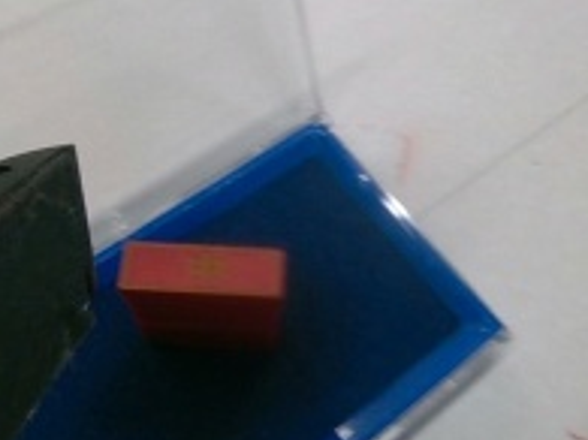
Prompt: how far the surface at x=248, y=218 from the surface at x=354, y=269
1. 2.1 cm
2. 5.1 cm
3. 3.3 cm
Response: 3. 3.3 cm

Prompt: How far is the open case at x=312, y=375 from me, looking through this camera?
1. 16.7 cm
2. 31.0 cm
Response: 1. 16.7 cm

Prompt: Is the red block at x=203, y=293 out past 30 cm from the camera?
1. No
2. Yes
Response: 1. No

